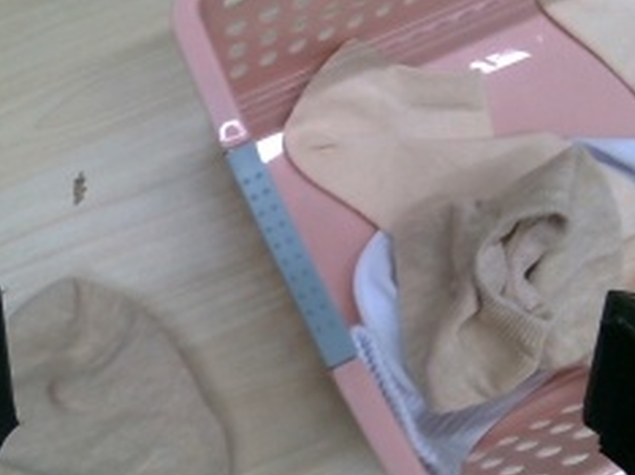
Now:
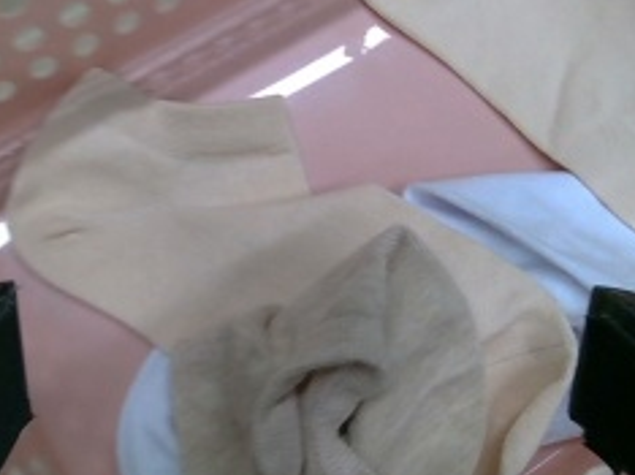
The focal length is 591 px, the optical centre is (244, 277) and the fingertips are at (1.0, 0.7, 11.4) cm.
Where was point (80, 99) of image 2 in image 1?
[343, 57]
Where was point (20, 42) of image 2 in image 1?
[324, 12]
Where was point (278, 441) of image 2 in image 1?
[491, 266]
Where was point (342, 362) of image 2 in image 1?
[545, 215]
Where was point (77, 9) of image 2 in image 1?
out of view
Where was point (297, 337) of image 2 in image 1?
[502, 211]
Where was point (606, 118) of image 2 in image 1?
out of view
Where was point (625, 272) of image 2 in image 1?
out of view
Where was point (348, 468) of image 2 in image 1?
[531, 295]
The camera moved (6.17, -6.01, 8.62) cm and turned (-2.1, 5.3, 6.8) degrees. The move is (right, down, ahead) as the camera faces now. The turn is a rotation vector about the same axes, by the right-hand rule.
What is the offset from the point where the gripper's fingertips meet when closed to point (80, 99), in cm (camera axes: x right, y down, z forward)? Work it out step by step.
Match in image 1: (343, 57)
Lens distortion: small
Without the rotation = (343, 57) rotated by (2.1, -5.3, -6.8) degrees = (261, 27)
Shift in x = 261 - 80 = 181 px
Pixels from centre = 261 - 244 = 17 px
Depth = (focal length · move right - pixels from centre · move ahead) / shift = (591 · 6.17 - 17 · 8.62) / 181 = (3646.47 - 146.54) / 181 = 3499.93 / 181 = 19.3 cm
Right of the camera = (x - centre x) · depth / focal length = (80 - 244) · 19.3 / 591 = -5.4 cm
Down from the camera = (y - centre y) · depth / focal length = (99 - 277) · 19.3 / 591 = -5.8 cm
From the fingertips = (right, down, depth) - fingertips = (-5.4, -5.8, 19.3) - (1.0, 0.7, 11.4) = (-6.4, -6.5, 7.9) cm
Would the fingertips close on that exact spot? no
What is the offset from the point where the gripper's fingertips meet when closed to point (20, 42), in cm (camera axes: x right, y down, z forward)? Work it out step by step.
Match in image 1: (324, 12)
Lens distortion: small
Without the rotation = (324, 12) rotated by (2.1, -5.3, -6.8) degrees = (236, -17)
Shift in x = 236 - 20 = 216 px
Pixels from centre = 236 - 244 = -8 px
Depth = (focal length · move right - pixels from centre · move ahead) / shift = (591 · 6.17 - (-8) · 8.62) / 216 = (3646.47 - (-68.96)) / 216 = 3715.43 / 216 = 17.2 cm
Right of the camera = (x - centre x) · depth / focal length = (20 - 244) · 17.2 / 591 = -6.5 cm
Down from the camera = (y - centre y) · depth / focal length = (42 - 277) · 17.2 / 591 = -6.8 cm
From the fingertips = (right, down, depth) - fingertips = (-6.5, -6.8, 17.2) - (1.0, 0.7, 11.4) = (-7.5, -7.5, 5.8) cm
Would the fingertips close on that exact spot? no
